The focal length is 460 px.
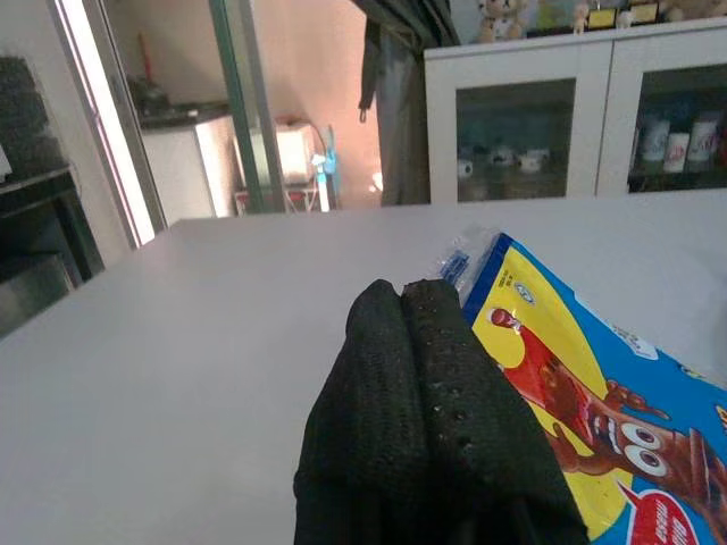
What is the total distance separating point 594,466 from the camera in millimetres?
113

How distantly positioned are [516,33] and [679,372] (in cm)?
108.0

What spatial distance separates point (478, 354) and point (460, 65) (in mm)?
939

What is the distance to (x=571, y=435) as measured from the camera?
11.6cm

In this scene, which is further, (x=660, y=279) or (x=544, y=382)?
(x=660, y=279)

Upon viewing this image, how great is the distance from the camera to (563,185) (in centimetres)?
98.1

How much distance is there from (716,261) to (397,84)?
0.885 m

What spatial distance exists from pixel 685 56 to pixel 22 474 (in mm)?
1125

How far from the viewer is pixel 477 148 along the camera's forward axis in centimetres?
100.4

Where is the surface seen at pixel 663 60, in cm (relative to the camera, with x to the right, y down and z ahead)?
(57.0, -40.1, 86.4)

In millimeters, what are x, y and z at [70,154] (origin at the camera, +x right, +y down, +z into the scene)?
(-741, -298, 1167)

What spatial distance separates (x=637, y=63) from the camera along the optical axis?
866 millimetres

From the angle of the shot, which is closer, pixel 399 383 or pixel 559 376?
pixel 399 383

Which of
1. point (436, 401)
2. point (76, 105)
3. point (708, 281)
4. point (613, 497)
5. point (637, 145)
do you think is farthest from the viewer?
point (76, 105)

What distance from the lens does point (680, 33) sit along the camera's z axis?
0.848 meters

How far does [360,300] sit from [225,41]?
132.8 cm

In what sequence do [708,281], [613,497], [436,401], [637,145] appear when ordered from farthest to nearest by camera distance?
1. [637,145]
2. [708,281]
3. [613,497]
4. [436,401]

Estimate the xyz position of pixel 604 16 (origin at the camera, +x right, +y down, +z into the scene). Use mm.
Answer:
(511, -541, 966)

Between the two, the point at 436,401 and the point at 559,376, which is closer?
the point at 436,401

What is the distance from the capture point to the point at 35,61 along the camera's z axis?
3.533 ft

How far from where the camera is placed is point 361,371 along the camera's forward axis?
0.212 ft

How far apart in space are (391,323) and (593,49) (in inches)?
39.10

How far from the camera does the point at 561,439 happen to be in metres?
0.114
